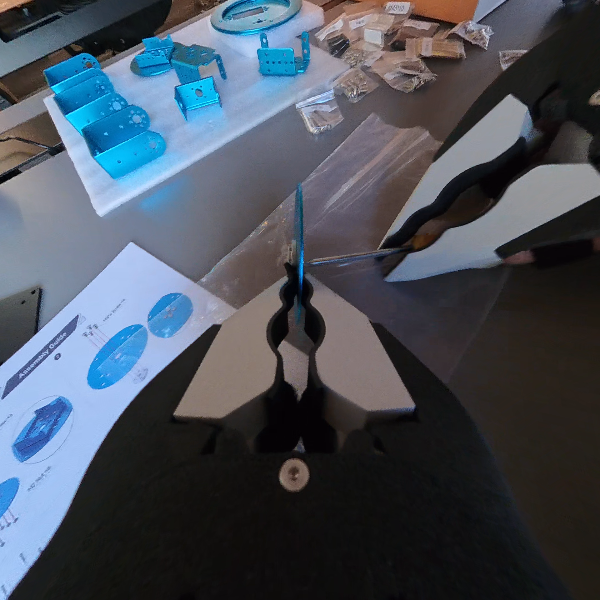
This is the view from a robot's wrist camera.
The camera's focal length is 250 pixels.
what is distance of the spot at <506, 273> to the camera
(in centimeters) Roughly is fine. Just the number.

17

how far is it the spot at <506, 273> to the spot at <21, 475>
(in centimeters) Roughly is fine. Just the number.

34

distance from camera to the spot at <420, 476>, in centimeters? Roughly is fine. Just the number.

5

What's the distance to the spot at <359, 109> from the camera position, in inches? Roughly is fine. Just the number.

10

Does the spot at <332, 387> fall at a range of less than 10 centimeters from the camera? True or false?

True.

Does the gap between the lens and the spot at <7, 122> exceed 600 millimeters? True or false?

False.

